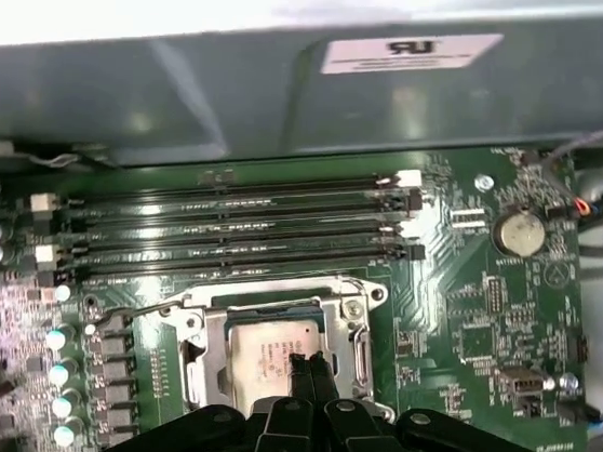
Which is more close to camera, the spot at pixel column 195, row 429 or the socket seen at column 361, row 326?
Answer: Going with the spot at pixel column 195, row 429.
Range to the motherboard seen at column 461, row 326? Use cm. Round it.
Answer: Roughly 20cm.
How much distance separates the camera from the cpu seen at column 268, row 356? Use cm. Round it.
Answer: Around 18cm.
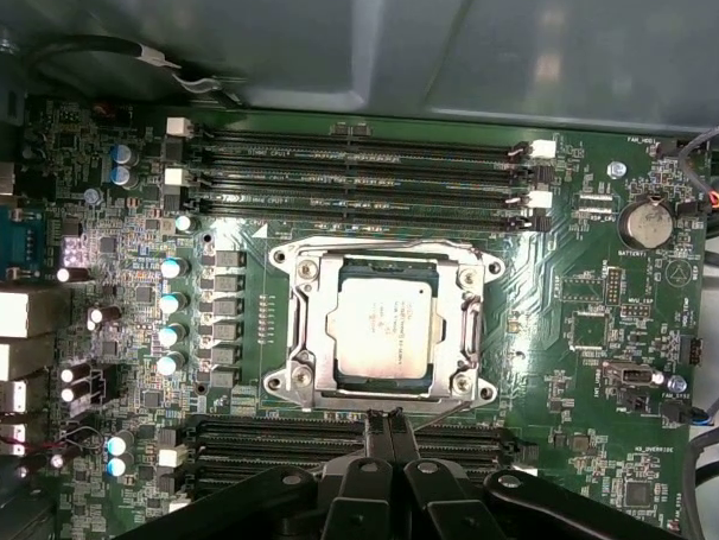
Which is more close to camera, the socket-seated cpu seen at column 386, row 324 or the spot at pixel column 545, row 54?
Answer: Going with the spot at pixel column 545, row 54.
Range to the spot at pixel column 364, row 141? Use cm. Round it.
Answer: Roughly 21cm.
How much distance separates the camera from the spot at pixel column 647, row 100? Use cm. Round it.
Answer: Around 17cm.
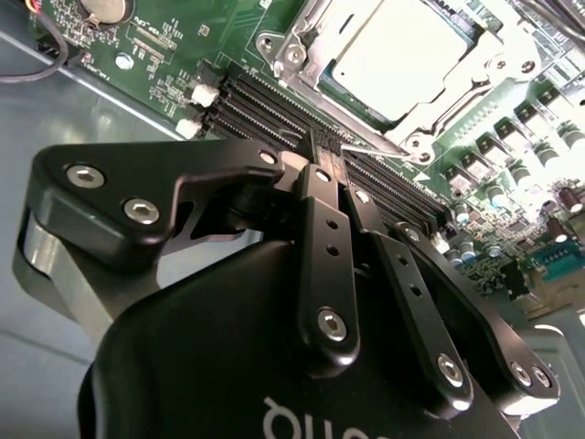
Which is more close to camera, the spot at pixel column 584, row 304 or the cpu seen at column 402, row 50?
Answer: Going with the cpu seen at column 402, row 50.
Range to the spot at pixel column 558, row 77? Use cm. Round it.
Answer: Roughly 15cm.
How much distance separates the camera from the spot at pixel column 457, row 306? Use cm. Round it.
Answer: Around 11cm.
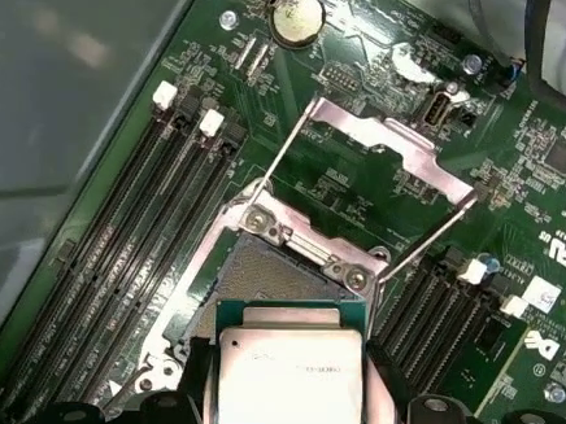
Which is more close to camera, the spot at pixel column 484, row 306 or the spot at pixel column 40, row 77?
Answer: Going with the spot at pixel column 40, row 77.
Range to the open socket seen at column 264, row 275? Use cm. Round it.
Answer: Roughly 21cm.
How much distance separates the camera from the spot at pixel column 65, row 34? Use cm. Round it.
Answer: Around 13cm.
